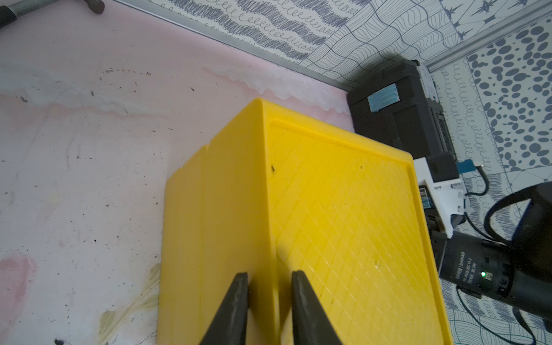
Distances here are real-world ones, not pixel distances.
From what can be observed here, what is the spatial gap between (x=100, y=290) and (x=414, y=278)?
0.977 ft

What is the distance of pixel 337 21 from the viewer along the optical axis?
41.1cm

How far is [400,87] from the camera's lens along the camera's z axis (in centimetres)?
54.4

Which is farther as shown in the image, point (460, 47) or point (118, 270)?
point (460, 47)

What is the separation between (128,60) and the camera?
10.74 inches

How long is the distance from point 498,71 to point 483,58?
0.052 metres

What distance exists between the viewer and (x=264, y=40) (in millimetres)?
420

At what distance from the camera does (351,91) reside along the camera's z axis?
0.628 metres

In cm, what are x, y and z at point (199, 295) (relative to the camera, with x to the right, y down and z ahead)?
(-5.1, 7.7, 13.5)

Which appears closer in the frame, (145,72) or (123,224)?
(123,224)

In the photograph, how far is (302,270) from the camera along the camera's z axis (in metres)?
0.099

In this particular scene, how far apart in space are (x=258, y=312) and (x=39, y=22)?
369 millimetres

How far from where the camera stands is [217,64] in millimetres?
366

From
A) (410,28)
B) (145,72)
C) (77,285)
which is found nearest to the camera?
(77,285)

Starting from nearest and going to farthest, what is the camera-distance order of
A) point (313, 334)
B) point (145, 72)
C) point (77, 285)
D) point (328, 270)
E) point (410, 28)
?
point (313, 334) → point (328, 270) → point (77, 285) → point (145, 72) → point (410, 28)

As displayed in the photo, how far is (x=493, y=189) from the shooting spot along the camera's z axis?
1.934 ft

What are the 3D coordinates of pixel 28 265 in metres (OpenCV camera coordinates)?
(-0.231, 0.081, 0.183)

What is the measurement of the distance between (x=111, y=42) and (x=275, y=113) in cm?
30.4

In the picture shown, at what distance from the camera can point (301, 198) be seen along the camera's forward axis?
0.366 feet

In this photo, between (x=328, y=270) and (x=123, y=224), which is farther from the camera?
(x=123, y=224)

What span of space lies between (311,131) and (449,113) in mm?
749

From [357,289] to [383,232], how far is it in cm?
4.9

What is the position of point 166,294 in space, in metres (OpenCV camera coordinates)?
(-0.113, 0.117, 0.207)
